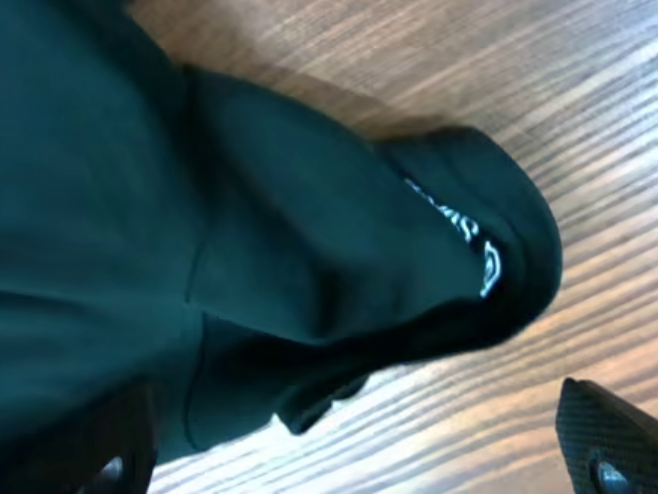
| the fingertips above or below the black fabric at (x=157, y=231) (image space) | Below. |
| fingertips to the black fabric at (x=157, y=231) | 99mm. |
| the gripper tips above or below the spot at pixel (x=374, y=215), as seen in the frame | Below. |
